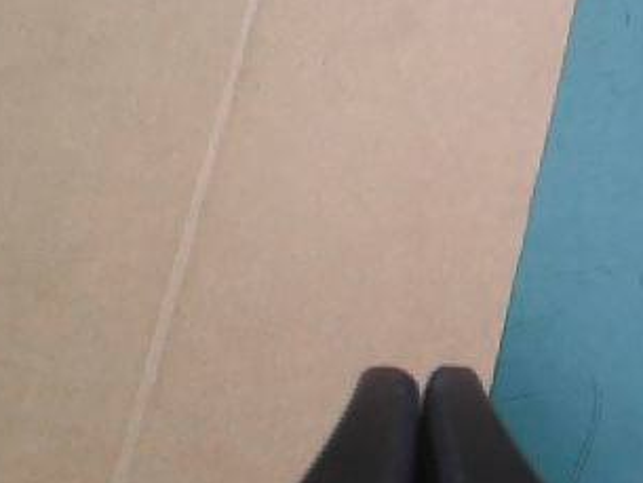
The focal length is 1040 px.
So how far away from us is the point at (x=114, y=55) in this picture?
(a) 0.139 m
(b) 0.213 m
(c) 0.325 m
(c) 0.325 m
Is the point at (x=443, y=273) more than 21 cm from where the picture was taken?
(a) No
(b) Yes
(b) Yes
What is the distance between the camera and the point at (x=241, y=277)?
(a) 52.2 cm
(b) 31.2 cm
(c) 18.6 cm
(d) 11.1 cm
(b) 31.2 cm
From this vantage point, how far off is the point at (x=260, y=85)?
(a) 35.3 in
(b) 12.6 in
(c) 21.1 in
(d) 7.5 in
(b) 12.6 in
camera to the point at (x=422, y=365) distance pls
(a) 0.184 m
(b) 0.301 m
(b) 0.301 m
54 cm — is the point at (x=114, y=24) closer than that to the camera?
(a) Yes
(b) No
(a) Yes
